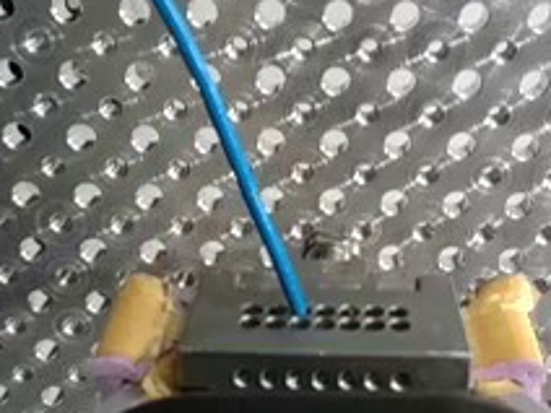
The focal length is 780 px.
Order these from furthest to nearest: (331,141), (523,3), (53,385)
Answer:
(53,385), (331,141), (523,3)

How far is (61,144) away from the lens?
251 millimetres

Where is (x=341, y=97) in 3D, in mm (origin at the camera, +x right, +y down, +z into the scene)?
(20, -33, 238)

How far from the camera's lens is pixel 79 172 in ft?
0.835

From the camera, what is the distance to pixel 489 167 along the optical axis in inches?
9.63

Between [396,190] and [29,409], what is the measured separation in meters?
0.157

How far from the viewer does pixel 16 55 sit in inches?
9.47

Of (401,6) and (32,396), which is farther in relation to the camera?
(32,396)

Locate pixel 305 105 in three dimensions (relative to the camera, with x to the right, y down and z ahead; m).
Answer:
(0.009, -0.032, 0.243)

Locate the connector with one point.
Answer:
[318, 351]

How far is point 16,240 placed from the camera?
10.46 inches

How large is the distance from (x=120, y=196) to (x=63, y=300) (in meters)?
0.045

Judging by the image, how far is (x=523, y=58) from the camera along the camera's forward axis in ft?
0.753

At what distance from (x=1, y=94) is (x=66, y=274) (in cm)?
6.4

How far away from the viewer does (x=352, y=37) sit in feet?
0.757

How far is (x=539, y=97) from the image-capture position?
0.234 meters

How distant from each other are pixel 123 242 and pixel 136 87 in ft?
0.176

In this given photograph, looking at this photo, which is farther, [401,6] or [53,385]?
[53,385]
